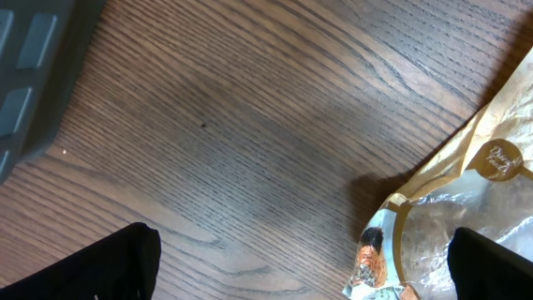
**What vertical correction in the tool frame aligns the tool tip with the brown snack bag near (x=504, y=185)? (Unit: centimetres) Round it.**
Down 2 cm

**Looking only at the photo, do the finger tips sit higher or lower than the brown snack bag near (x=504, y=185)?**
Lower

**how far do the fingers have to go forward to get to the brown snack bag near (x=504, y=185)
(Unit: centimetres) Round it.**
Roughly 6 cm

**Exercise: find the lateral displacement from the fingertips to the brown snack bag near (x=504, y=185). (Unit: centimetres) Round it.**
Right 11 cm

